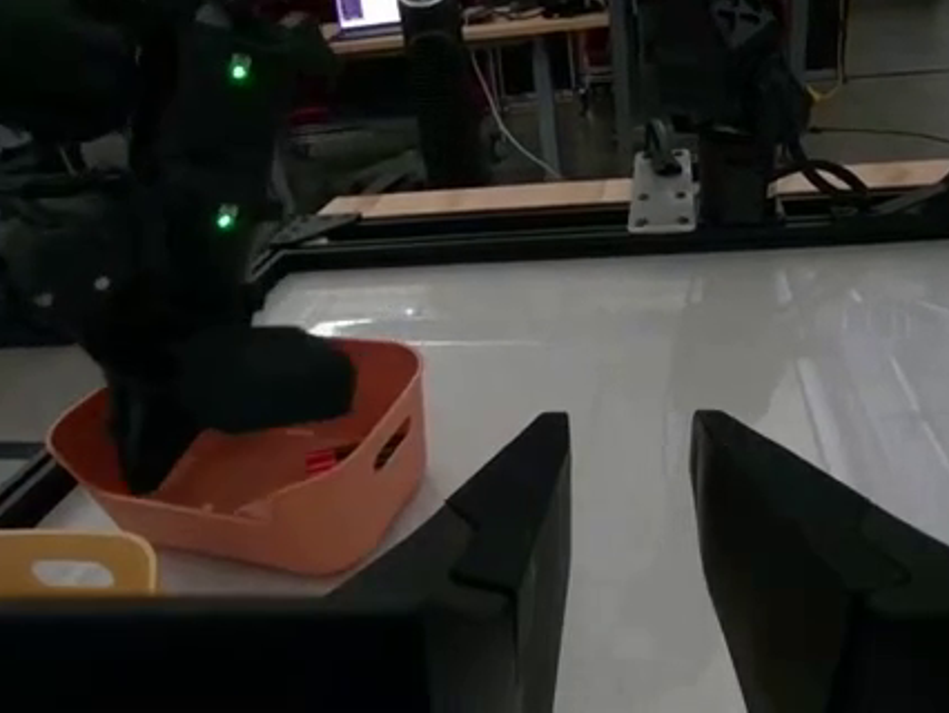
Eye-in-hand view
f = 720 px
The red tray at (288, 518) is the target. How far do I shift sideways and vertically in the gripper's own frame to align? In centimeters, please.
Left: 11.8 centimeters / down: 11.5 centimeters.
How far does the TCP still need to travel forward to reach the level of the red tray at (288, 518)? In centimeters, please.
~14.3 centimeters.
